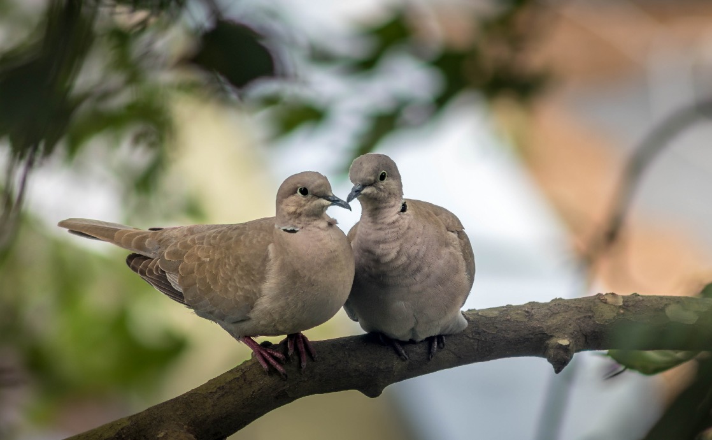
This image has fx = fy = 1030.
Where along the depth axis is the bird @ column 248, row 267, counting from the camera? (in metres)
Measured from the camera, the bird @ column 248, row 267 is 1.060 m away.
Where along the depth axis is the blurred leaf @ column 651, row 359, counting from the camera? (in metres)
Measured from the camera, the blurred leaf @ column 651, row 359 is 0.784 m away.
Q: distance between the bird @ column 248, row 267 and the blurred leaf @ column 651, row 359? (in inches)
The Euclidean distance from the bird @ column 248, row 267 to the blurred leaf @ column 651, row 359 measures 17.2 in.
